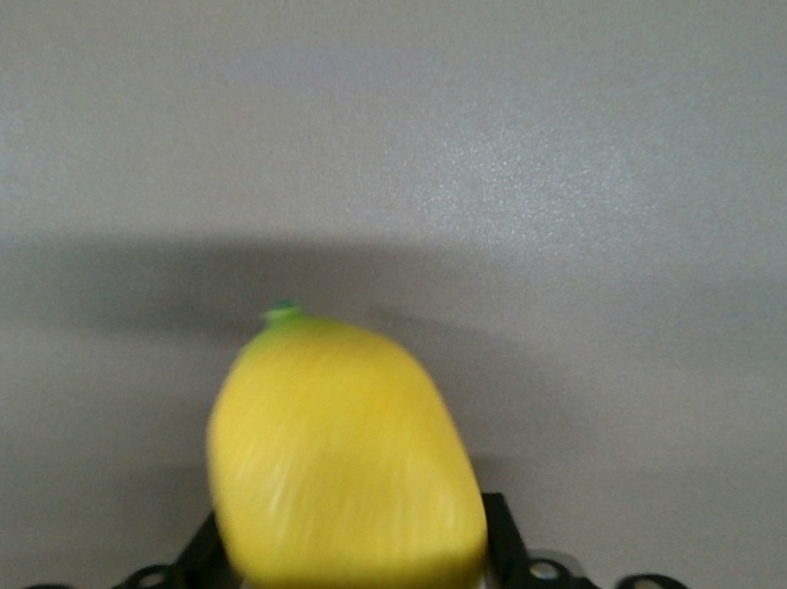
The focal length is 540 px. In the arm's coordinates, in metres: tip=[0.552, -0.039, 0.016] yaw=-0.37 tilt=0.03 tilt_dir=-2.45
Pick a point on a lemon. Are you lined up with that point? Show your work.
Lemon: pixel (348, 461)
Spot straight below the gripper: (364, 513)
Offset right in the image ~ 0.001 m
Offset up in the image ~ 0.037 m
Image right, in the arm's axes = (cos(yaw), sin(yaw)) = (cos(-0.37), sin(-0.37)) = (0.932, -0.362)
Image up, in the arm's axes = (-sin(yaw), cos(yaw)) = (0.362, 0.932)
Move = offset right * image right + offset up * image up = 0.001 * (0.932, -0.362) + 0.037 * (0.362, 0.932) = (0.014, 0.034) m
Target = tip + move = (0.552, -0.039) + (0.014, 0.034) = (0.566, -0.005) m
Distance to move = sqrt(0.014**2 + 0.034**2) = 0.037 m
Lined up (within 0.02 m)? 0.037 >= 0.02, so no
